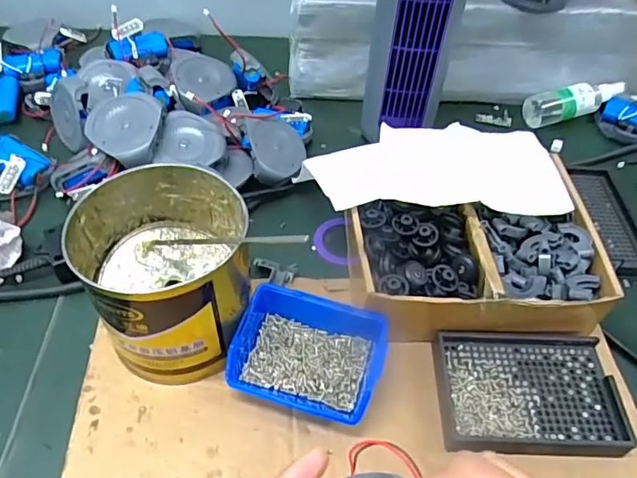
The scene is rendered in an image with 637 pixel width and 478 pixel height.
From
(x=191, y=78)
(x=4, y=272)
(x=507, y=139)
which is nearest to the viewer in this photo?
(x=4, y=272)

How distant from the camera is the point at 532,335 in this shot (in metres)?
0.428

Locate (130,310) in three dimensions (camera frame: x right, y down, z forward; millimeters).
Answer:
(-122, 47, 329)

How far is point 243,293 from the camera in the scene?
38.3 centimetres

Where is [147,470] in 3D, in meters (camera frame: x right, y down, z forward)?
(-0.121, 0.163, 0.358)

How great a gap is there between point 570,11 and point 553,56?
0.181ft

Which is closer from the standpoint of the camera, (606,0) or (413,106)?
(413,106)

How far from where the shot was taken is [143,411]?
0.384 meters

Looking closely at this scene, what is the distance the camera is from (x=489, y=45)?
0.616 metres

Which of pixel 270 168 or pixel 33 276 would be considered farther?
pixel 270 168

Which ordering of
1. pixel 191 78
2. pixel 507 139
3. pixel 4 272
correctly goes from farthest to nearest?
pixel 191 78
pixel 507 139
pixel 4 272

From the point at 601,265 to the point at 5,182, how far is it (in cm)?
55.7

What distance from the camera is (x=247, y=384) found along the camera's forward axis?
1.264 ft

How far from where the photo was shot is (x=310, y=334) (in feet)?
1.388

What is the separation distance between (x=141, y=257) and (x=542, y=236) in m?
0.335

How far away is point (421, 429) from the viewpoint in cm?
38.7

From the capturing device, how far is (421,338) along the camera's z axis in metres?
0.432

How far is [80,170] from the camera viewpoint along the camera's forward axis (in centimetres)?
49.6

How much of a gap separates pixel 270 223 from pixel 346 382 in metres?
0.193

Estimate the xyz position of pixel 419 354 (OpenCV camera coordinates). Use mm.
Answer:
(85, 97, 426)

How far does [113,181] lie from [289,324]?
17.8cm

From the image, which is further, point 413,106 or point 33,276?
point 413,106

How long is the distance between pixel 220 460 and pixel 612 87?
634 millimetres
